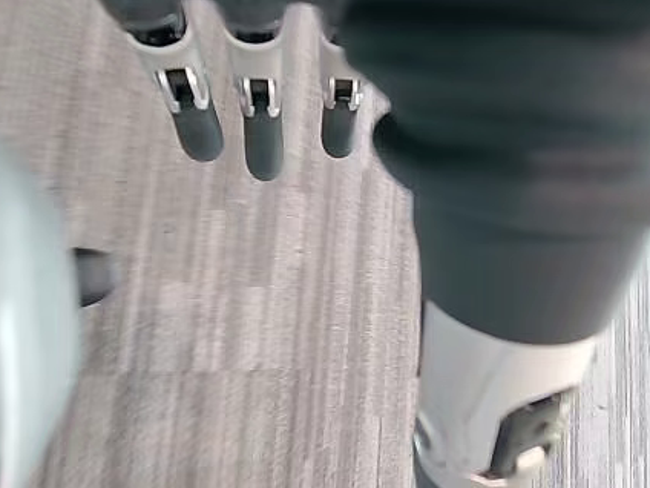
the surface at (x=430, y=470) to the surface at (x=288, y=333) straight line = 0.547 m.
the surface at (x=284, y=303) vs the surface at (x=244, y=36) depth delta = 0.503 m.
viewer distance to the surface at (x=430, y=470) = 0.108 m.
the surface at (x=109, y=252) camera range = 0.538 m.
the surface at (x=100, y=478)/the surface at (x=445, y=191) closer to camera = The surface at (x=445, y=191).
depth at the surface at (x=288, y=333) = 0.645 m.
